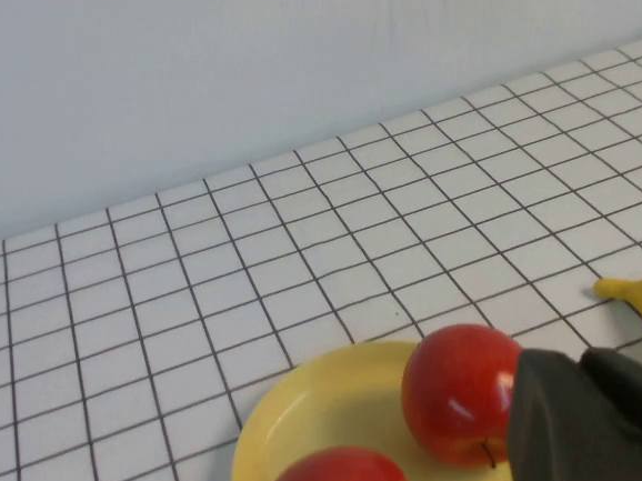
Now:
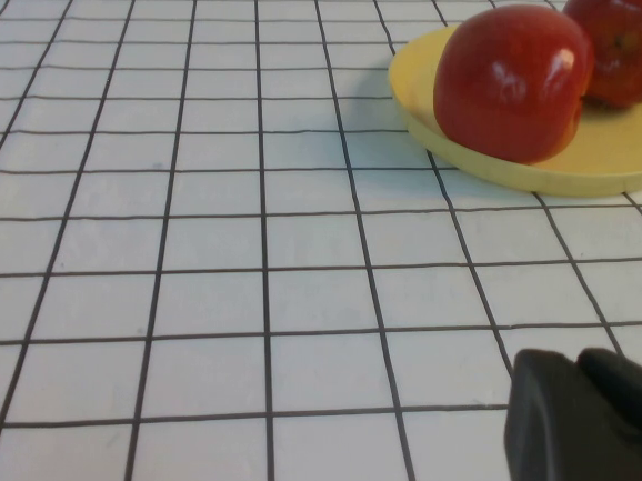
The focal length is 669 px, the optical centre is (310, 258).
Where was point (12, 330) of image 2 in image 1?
out of view
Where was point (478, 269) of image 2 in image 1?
out of view
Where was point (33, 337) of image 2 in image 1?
out of view
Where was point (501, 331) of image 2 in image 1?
out of view
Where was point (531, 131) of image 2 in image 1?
out of view
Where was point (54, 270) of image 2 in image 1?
out of view
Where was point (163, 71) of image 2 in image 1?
out of view
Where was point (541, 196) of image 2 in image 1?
out of view
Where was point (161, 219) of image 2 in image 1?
out of view
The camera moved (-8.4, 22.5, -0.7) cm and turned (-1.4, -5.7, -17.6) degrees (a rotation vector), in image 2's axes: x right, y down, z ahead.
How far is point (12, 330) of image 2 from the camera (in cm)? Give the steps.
Same point in image 1: out of view, so can't triangulate
Depth ~ 27.5 cm
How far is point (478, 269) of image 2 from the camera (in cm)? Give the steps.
Same point in image 1: out of view, so can't triangulate
Depth ~ 30.7 cm
